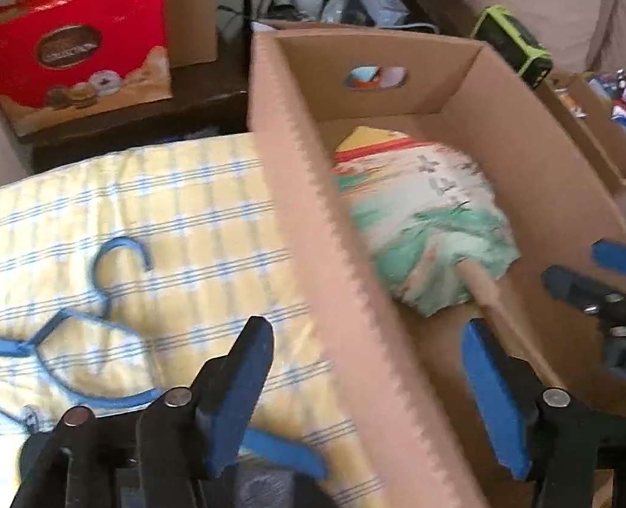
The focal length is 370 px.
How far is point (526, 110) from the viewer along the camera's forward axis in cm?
29.3

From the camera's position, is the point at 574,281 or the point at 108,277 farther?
the point at 108,277

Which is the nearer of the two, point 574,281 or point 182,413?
point 182,413

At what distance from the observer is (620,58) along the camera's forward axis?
33.55 inches

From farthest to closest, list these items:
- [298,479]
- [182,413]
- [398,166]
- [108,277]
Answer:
[398,166] > [108,277] > [298,479] > [182,413]

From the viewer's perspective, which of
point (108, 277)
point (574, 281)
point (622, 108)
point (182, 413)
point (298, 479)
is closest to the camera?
point (182, 413)

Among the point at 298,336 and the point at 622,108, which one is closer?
the point at 298,336

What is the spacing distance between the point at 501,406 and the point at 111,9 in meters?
0.604

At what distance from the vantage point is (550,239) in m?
0.305

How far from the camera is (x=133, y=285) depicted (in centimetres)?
26.9

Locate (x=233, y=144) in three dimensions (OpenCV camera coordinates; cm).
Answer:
(-7.8, -10.3, 34.1)

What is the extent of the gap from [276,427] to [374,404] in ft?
0.281

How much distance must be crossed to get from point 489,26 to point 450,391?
58.3 cm

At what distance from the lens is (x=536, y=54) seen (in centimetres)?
44.2

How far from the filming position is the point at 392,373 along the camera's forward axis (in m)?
0.156

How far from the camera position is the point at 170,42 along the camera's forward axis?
0.572 metres

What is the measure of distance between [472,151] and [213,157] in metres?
0.276

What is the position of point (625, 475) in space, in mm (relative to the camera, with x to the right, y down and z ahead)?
(65, 51, 49)

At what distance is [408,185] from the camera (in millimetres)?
340

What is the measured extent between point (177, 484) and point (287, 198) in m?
0.224

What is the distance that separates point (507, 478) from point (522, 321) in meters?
0.143

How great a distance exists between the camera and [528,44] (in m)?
0.450

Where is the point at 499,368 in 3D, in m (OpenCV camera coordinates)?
(0.047, 0.031, 0.085)
